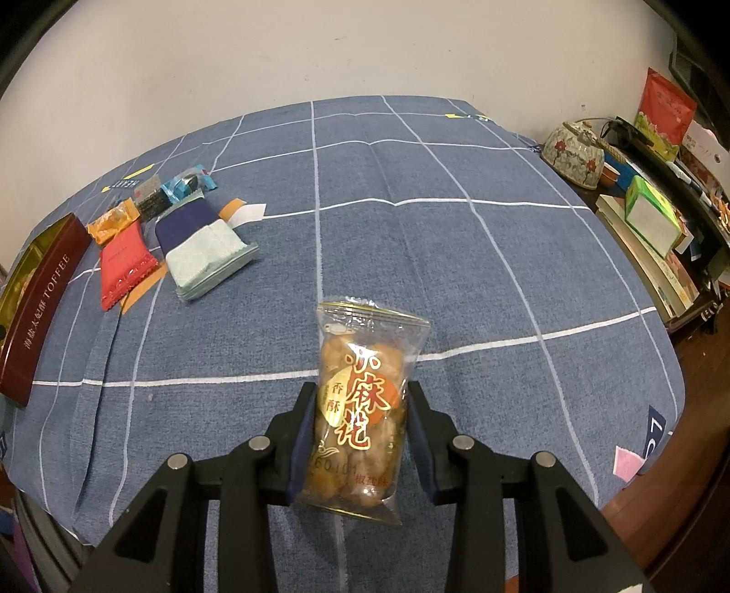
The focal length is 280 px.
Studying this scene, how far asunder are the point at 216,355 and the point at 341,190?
0.161 m

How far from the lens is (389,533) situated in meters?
0.092

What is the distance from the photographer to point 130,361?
139 millimetres

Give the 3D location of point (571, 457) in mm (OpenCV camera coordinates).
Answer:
(111, 75, 101)

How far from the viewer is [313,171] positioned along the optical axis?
0.240 meters

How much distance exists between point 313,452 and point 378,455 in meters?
0.025

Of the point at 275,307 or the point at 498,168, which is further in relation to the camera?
the point at 498,168

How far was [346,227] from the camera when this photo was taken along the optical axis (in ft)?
0.625

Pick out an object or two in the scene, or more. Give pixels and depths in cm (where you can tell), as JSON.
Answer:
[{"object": "green box", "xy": [653, 215]}, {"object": "ceramic pot", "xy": [575, 153], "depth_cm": 33.0}, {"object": "navy-and-mint pack", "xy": [205, 247], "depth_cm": 16.7}]

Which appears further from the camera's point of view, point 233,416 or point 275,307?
point 275,307

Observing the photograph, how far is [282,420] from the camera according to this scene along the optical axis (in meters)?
0.091

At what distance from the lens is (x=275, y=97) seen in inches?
14.81

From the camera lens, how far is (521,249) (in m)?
0.178

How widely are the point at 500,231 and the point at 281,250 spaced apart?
16.1cm

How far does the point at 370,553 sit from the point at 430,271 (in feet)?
0.510

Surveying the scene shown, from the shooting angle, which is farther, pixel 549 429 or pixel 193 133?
pixel 193 133

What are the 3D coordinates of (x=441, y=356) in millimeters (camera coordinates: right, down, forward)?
(42, 21, 137)

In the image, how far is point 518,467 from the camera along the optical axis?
0.067 meters
